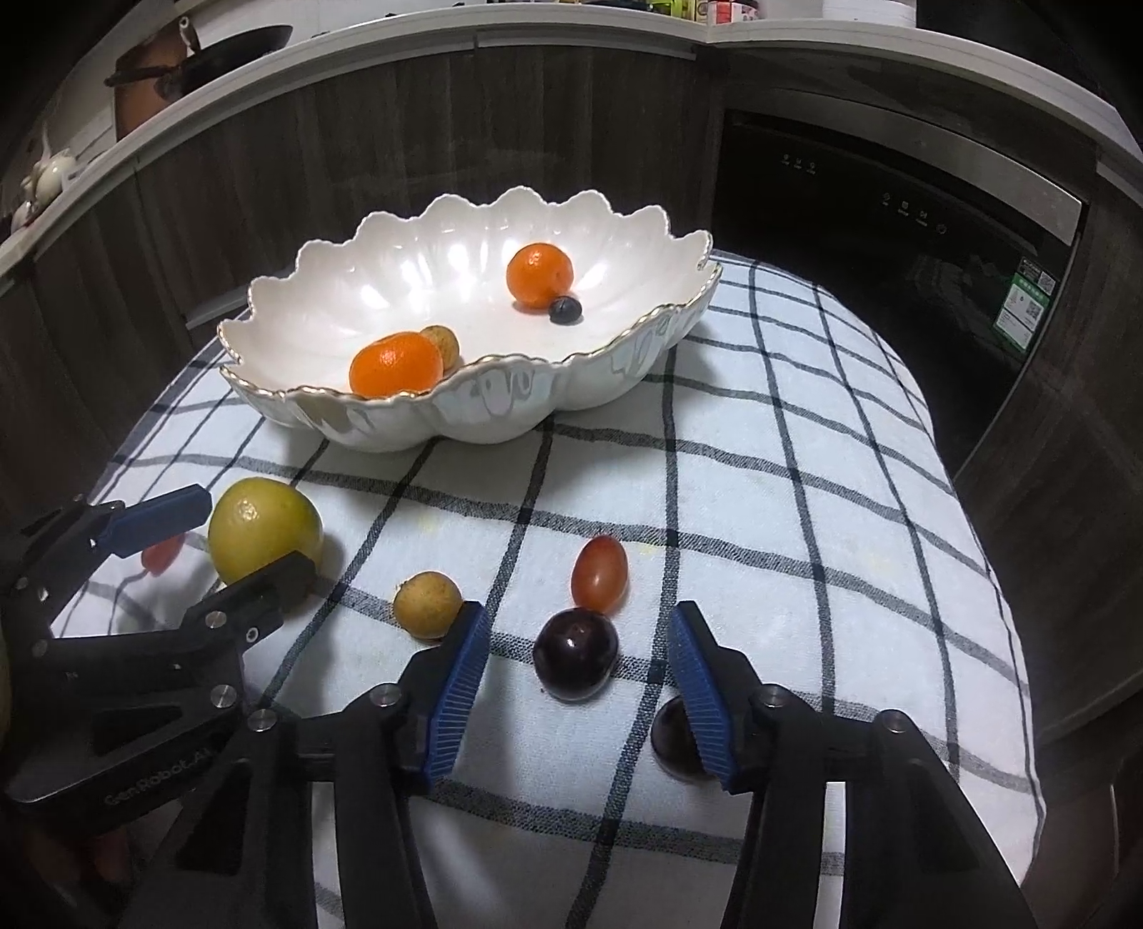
If the image is revealed gradually from the bottom up, which of the blueberry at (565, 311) or the dark plum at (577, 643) appears last? -> the blueberry
Subtracting the camera distance of the small tan fruit at (426, 604) from that of the blueberry, is the result positive or negative? -> positive
In a y-up frame laid over the photo, is the y component of the offset vector from the blueberry toward the small tan fruit at (426, 604) positive or negative? -> negative
